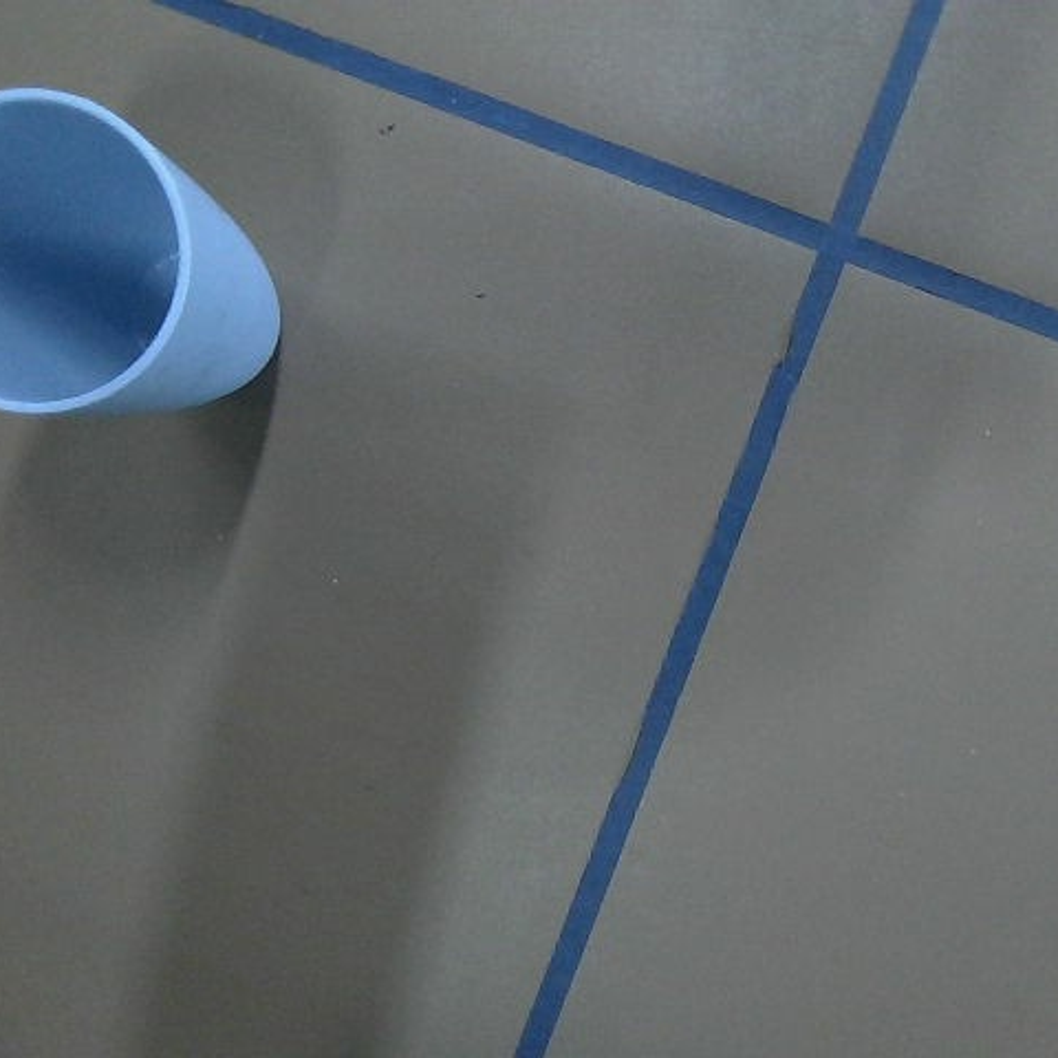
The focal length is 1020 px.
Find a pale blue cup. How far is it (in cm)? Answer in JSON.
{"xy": [89, 285], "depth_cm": 33.1}
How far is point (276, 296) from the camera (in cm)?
34.4
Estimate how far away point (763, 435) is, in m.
0.355
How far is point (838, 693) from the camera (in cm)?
35.9
